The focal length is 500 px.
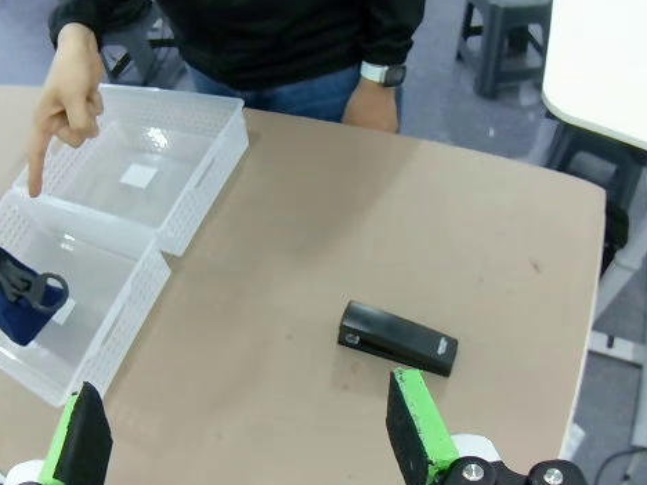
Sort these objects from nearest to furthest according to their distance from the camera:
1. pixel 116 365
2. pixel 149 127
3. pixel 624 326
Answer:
1. pixel 116 365
2. pixel 149 127
3. pixel 624 326

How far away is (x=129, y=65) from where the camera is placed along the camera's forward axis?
223.6 centimetres

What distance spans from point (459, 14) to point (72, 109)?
7.200 feet

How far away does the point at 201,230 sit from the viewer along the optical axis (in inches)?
23.99

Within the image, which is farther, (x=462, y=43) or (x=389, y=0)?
(x=462, y=43)

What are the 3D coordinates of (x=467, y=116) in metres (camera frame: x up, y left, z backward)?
(0.485, -0.556, -1.843)

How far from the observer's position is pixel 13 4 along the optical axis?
312.7cm

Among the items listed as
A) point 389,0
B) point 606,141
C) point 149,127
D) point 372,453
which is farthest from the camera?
point 606,141

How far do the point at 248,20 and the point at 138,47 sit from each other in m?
1.52

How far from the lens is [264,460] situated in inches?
17.80

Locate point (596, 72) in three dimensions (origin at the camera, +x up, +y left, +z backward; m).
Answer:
(0.266, -0.424, -0.671)

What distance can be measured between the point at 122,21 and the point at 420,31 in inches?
51.45

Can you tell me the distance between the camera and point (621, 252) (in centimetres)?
96.8

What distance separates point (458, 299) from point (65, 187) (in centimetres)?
57.6

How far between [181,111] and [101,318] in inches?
11.98

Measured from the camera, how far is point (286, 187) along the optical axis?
624 millimetres

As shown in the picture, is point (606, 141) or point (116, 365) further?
point (606, 141)

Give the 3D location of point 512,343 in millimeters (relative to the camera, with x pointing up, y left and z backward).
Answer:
(-100, -192, -478)

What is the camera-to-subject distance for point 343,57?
0.72 meters

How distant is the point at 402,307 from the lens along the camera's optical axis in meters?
0.52

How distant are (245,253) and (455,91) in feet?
5.25

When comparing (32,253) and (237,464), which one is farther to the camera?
(32,253)

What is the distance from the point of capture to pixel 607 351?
1.28 meters
